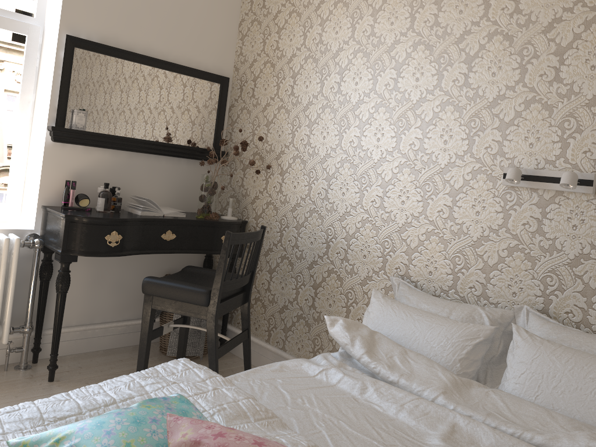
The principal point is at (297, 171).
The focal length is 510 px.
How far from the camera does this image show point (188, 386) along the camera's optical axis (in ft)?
4.44

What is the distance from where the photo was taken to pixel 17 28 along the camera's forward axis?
278cm

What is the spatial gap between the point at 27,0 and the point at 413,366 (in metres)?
2.72

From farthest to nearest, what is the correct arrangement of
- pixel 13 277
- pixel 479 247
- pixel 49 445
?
pixel 13 277
pixel 479 247
pixel 49 445

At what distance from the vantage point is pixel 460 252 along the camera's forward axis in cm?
215

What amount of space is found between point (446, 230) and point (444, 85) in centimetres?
64

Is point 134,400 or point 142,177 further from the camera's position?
point 142,177

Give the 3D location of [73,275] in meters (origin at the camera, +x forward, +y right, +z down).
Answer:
(2.85, -1.24, 0.57)

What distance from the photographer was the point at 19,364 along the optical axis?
2599 mm

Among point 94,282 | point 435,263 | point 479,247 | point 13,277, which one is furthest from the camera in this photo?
point 94,282

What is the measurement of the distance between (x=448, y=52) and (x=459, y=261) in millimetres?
914

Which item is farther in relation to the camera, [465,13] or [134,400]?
[465,13]

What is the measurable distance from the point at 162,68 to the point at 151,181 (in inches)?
27.2

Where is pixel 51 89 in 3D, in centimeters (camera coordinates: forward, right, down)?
(270, -129, -43)

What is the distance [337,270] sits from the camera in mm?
2630

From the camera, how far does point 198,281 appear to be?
2492 mm

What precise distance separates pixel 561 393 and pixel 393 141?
4.19 ft

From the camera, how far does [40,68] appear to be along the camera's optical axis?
2865 millimetres

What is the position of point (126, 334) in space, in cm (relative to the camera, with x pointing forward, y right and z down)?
(307, -103, 97)

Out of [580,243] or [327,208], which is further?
[327,208]

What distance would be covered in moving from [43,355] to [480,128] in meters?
2.50

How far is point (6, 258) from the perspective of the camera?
2.46 meters

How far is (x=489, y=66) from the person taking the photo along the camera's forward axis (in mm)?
2132
